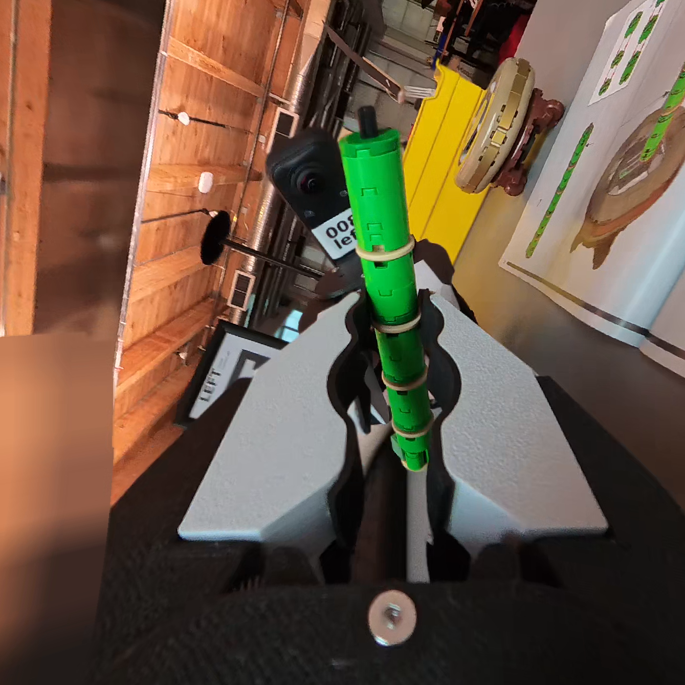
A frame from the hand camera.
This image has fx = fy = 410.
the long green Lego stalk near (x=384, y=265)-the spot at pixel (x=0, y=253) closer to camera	The long green Lego stalk near (x=384, y=265)
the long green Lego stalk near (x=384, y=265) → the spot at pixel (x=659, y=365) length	3.6 in
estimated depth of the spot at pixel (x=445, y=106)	15.6 in
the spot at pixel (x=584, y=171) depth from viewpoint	8.3 in
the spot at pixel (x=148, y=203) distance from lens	196.7 in
